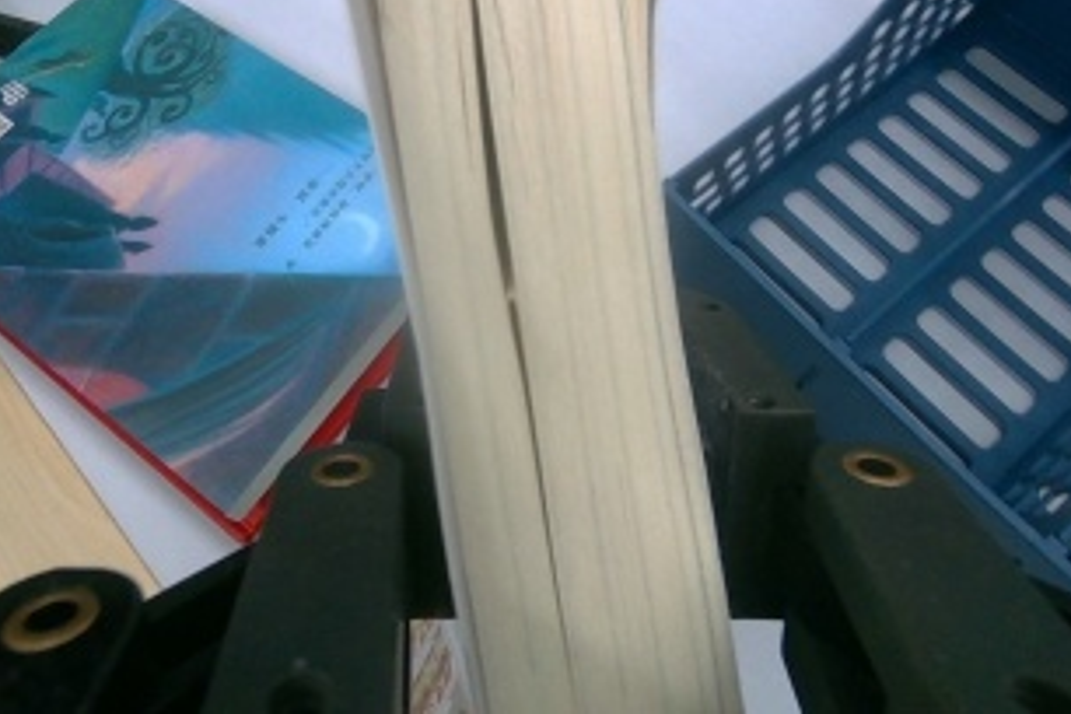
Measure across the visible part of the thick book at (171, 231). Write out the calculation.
True size ≈ 16.9 cm
Edges: (47, 373), (305, 79)
Size in the image = √((305 − 47)² + (373 − 79)²) = 391 px
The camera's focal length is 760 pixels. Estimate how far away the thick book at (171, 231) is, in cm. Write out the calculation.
Depth = focal length × true size ÷ size in the image = 760 × 16.9 ÷ 391 = 32.8 cm
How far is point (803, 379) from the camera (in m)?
0.273
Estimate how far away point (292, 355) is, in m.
0.302
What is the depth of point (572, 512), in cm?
7.0
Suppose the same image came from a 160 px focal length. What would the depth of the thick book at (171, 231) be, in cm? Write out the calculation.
Depth = focal length × true size ÷ size in the image = 160 × 16.9 ÷ 391 = 6.9 cm
